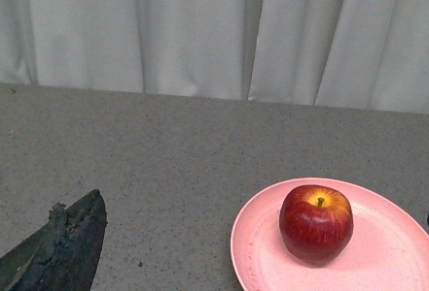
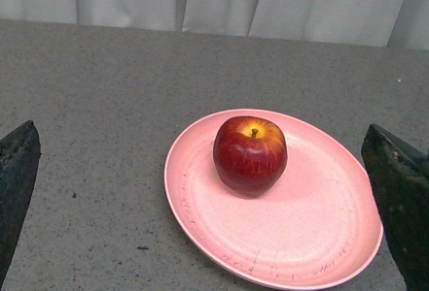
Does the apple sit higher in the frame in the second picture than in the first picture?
yes

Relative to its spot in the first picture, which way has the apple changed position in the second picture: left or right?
left

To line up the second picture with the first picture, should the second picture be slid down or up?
down

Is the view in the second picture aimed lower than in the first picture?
yes

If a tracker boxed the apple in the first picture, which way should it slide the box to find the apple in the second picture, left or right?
left

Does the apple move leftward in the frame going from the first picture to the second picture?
yes

